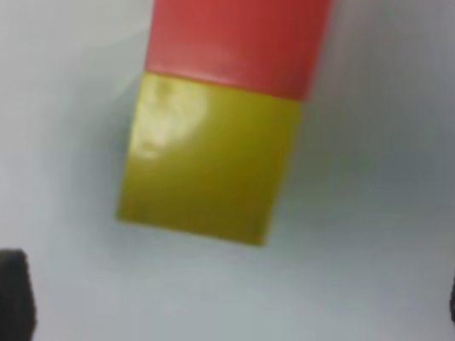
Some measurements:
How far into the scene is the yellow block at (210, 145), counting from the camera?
Approximately 12.8 cm.
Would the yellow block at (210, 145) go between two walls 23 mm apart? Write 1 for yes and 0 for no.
0
